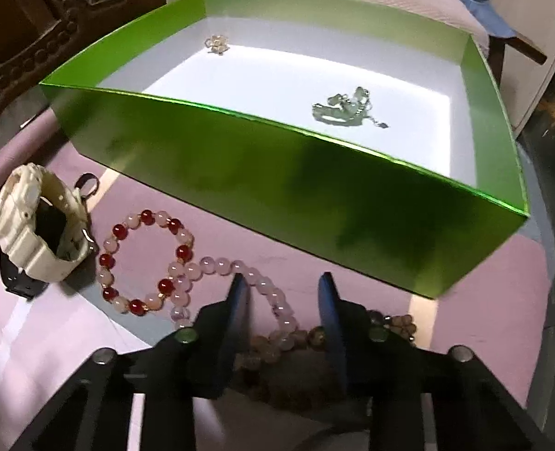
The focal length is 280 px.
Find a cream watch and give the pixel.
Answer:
[39,224]

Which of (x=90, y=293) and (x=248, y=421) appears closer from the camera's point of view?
(x=248, y=421)

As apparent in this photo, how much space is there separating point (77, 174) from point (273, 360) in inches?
7.32

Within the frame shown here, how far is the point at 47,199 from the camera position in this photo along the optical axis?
127 millimetres

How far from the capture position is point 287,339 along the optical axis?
0.373ft

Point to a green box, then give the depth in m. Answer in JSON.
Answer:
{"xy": [288, 178], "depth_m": 0.098}

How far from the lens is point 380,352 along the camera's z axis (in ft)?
0.237

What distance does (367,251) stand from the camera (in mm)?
112

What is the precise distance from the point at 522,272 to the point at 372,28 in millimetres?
223

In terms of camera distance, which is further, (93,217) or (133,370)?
(93,217)

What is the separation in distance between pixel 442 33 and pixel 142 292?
0.283m

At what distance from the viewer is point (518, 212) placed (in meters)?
0.060

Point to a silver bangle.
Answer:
(311, 441)

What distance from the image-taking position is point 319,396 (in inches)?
3.97

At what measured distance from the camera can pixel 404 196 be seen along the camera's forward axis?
0.258 feet

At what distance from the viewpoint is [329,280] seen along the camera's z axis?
11.4 cm

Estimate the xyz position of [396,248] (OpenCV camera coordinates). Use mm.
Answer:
(45, 9, 101)

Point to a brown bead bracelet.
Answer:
[394,326]

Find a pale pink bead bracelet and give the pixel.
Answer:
[263, 283]

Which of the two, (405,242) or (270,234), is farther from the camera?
(270,234)

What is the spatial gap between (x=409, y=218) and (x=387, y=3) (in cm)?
25.5

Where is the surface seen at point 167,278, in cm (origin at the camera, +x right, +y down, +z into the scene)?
(-5.4, 2.7, 13.2)

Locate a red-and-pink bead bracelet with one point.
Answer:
[145,261]
